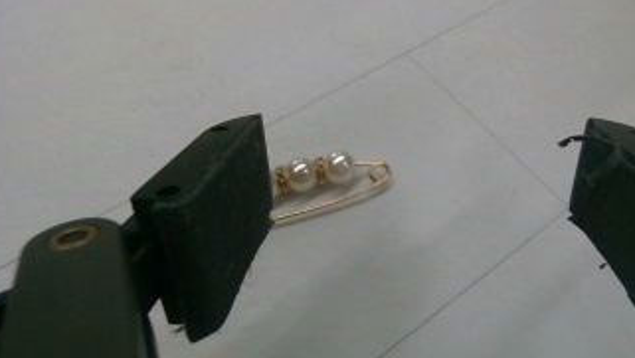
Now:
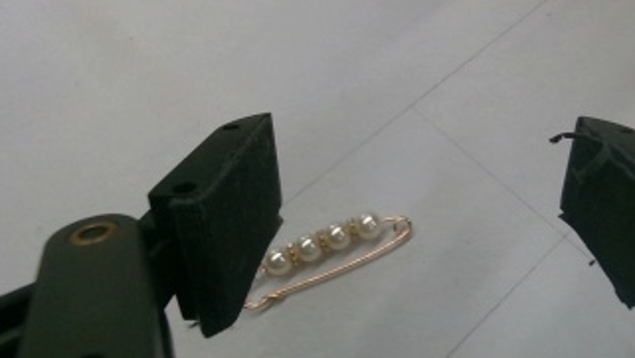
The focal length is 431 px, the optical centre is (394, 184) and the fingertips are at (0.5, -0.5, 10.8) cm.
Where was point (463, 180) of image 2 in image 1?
[457, 135]
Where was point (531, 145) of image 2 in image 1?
[537, 107]
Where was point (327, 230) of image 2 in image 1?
[289, 166]
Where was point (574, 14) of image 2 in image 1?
out of view
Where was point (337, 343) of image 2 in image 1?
[280, 299]
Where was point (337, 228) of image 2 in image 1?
[301, 165]
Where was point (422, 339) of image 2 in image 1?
[386, 305]
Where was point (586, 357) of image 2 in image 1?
[584, 348]
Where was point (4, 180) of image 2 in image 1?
out of view
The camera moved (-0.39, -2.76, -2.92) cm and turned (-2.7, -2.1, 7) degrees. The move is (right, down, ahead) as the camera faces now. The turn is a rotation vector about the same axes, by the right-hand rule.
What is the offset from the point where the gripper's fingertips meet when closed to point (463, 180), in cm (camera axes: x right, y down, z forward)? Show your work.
Match in image 1: (457, 135)
Lens distortion: small
Without the rotation = (457, 135) rotated by (2.7, 2.1, -7) degrees = (466, 106)
Disparity in y = 106 - 180 = -74 px
Pixels from centre = 106 - 184 = -78 px
Depth = (focal length * move down - pixels from centre * move ahead) / disparity = (431 * (-2.76) - (-78) * (-2.92)) / (-74) = (-1189.56 - 227.76) / (-74) = -1417.32 / (-74) = 19.2 cm
Right of the camera = (x - centre x) * depth / focal length = (463 - 394) * 19.2 / 431 = 3.1 cm
Down from the camera = (y - centre y) * depth / focal length = (180 - 184) * 19.2 / 431 = -0.2 cm
Offset = (right, down, depth) - fingertips = (3.1, -0.2, 19.2) - (0.5, -0.5, 10.8) = (2.6, 0.3, 8.4) cm
Between the fingers? no
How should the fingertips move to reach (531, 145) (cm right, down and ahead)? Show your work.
Match in image 1: (537, 107)
Lens distortion: small
Without the rotation = (537, 107) rotated by (2.7, 2.1, -7) degrees = (544, 66)
Disparity in y = 66 - 145 = -79 px
Pixels from centre = 66 - 184 = -118 px
Depth = (focal length * move down - pixels from centre * move ahead) / disparity = (431 * (-2.76) - (-118) * (-2.92)) / (-79) = (-1189.56 - 344.56) / (-79) = -1534.12 / (-79) = 19.4 cm
Right of the camera = (x - centre x) * depth / focal length = (531 - 394) * 19.4 / 431 = 6.2 cm
Down from the camera = (y - centre y) * depth / focal length = (145 - 184) * 19.4 / 431 = -1.8 cm
Offset = (right, down, depth) - fingertips = (6.2, -1.8, 19.4) - (0.5, -0.5, 10.8) = (5.7, -1.3, 8.6) cm
Between the fingers? no
